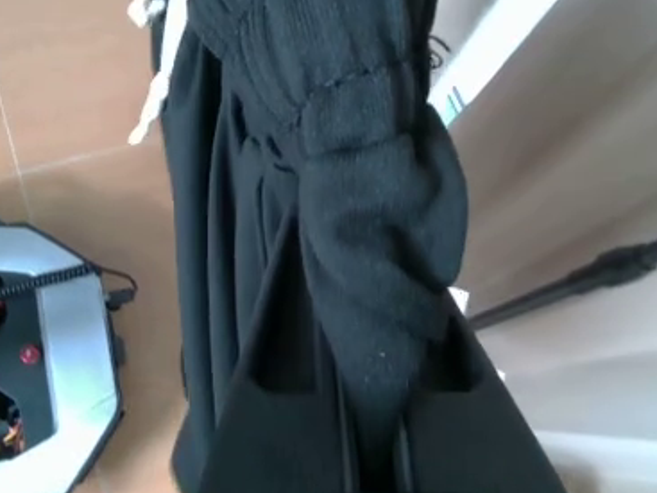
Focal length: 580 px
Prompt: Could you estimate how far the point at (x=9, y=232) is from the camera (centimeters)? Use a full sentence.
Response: The distance from the camera to the point at (x=9, y=232) is 95.1 centimeters.

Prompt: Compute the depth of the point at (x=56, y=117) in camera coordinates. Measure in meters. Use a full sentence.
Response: Relative to the camera, the point at (x=56, y=117) sits at a depth of 1.220 meters.

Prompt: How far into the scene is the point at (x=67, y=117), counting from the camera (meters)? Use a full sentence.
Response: The point at (x=67, y=117) sits 1.225 meters from the camera.

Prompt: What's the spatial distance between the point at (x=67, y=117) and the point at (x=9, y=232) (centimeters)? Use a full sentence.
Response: The 3D distance between the point at (x=67, y=117) and the point at (x=9, y=232) comes to 37.7 centimeters.

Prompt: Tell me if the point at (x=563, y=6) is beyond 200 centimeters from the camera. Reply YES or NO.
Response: NO

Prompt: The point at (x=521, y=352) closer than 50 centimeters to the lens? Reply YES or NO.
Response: NO

